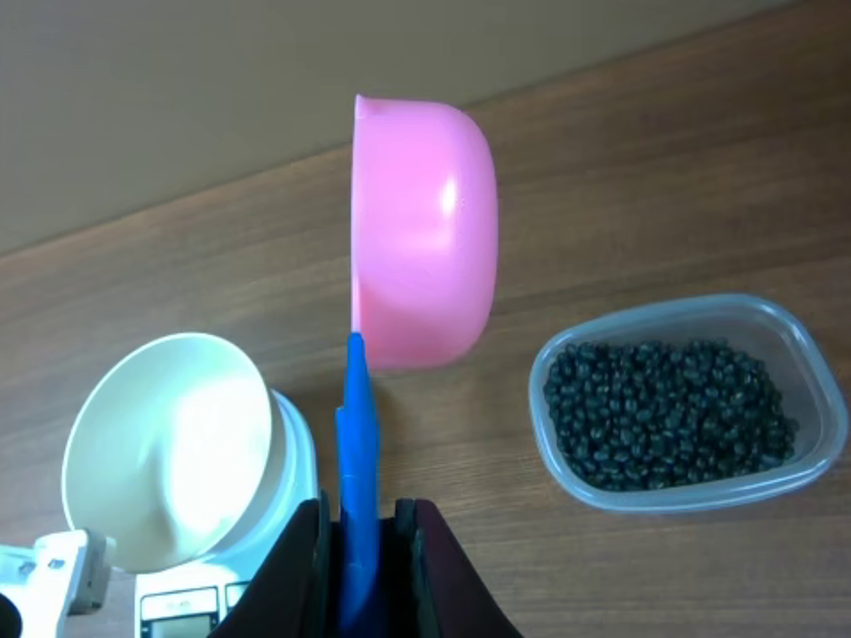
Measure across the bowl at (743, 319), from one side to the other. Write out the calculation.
Actual size ≈ 12.3 cm
Edges: (670, 301), (705, 509)
Size in pixels = sqrt((705 - 670)^2 + (509 - 301)^2) = 211 px
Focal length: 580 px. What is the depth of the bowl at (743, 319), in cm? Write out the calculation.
Depth = focal length * actual size / size in pixels = 580 * 12.3 / 211 = 33.8 cm
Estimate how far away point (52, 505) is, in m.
0.528
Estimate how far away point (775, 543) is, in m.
0.349
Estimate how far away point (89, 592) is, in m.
0.314
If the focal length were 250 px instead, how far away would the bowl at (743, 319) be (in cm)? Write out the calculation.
Depth = focal length * actual size / size in pixels = 250 * 12.3 / 211 = 14.6 cm
